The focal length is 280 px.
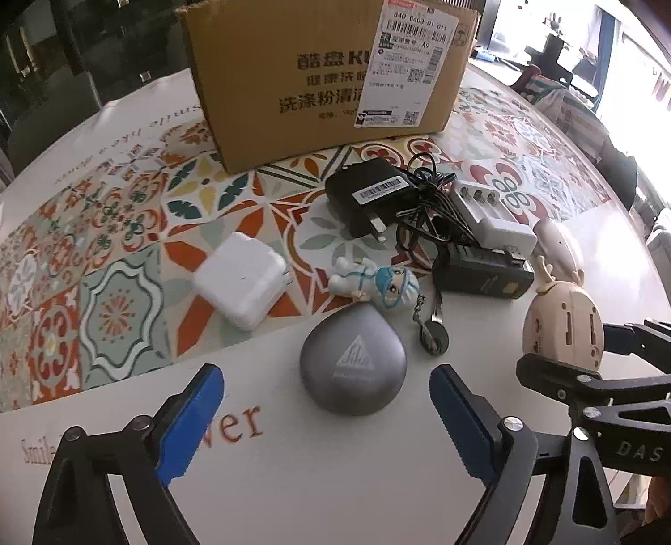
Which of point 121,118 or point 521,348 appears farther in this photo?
point 121,118

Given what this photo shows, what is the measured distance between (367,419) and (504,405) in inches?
3.66

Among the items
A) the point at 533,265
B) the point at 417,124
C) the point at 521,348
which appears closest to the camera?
the point at 521,348

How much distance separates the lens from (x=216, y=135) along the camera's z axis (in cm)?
17.3

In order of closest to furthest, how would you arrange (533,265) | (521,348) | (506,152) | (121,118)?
(521,348)
(533,265)
(506,152)
(121,118)

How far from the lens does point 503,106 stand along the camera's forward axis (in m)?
0.346

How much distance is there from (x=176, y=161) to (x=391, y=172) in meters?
0.212

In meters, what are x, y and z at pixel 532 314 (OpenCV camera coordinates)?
(0.113, 0.021, 0.127)

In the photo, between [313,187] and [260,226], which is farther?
[313,187]

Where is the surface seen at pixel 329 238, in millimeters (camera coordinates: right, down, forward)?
(-4, -24, 189)

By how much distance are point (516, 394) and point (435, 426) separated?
0.064 meters

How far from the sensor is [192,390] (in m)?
0.081

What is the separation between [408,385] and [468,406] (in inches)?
2.84

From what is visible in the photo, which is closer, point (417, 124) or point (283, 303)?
point (283, 303)

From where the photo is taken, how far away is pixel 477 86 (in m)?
0.380

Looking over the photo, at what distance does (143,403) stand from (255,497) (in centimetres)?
9.1

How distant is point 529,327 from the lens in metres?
0.125

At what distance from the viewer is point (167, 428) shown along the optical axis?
0.059 metres

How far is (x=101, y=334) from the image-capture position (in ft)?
0.477

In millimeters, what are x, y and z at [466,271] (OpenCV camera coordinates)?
(79, -2, 153)

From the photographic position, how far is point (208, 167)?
0.737 ft

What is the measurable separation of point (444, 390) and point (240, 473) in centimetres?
11.7

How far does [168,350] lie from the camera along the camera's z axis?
0.146 metres
